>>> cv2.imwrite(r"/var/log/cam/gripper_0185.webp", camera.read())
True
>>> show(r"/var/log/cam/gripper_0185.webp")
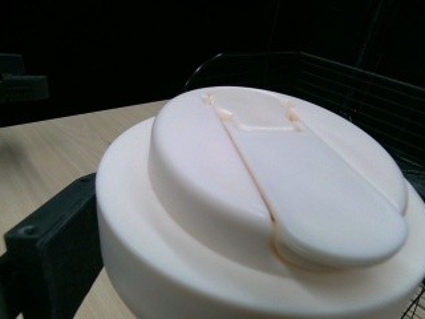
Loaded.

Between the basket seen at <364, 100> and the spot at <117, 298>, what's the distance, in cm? 180.3 cm
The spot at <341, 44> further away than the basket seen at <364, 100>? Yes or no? No
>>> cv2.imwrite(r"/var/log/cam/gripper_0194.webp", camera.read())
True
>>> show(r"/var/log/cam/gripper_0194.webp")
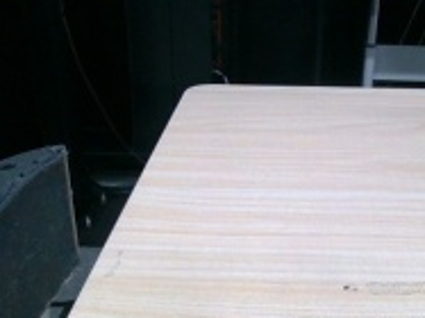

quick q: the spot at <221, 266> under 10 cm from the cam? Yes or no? No
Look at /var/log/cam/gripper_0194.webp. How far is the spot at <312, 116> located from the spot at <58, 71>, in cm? 108.9 cm
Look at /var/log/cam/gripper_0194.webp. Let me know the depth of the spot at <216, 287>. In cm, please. 23.1 cm
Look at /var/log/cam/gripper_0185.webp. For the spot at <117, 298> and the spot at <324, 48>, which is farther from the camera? The spot at <324, 48>
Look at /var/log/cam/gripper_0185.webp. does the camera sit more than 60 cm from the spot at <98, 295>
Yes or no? No
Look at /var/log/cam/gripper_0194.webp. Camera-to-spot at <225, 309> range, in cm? 21.8 cm
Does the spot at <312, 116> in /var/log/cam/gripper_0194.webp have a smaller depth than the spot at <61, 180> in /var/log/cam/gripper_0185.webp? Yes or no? No
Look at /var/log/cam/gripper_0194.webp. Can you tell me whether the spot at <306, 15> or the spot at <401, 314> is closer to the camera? The spot at <401, 314>
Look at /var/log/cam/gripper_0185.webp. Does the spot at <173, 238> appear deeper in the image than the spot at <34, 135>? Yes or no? No
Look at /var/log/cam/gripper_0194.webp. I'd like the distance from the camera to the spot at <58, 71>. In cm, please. 137.2 cm
